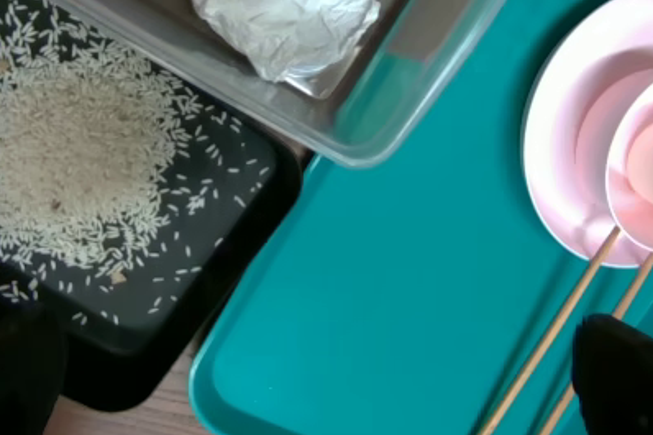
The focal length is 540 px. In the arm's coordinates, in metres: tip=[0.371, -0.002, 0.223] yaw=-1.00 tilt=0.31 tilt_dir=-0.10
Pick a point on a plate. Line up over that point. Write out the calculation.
Plate: at (566, 161)
Where the gripper would land: (246, 121)
Offset right in the picture ~ 0.201 m
Offset up in the picture ~ -0.027 m
Picture right, in the arm's axes = (cos(yaw), sin(yaw)) = (cos(-1.00), sin(-1.00)) = (0.540, -0.841)
Picture up, in the arm's axes = (-sin(yaw), cos(yaw)) = (0.841, 0.540)
Move = offset right * picture right + offset up * picture up = 0.201 * (0.540, -0.841) + (-0.027) * (0.841, 0.540) = (0.086, -0.184) m
Goal = tip + move = (0.371, -0.002) + (0.086, -0.184) = (0.457, -0.186) m
Length of the move = sqrt(0.086**2 + (-0.184)**2) = 0.203 m
Lined up to begin with (within 0.02 m)? 0.203 >= 0.02, so no
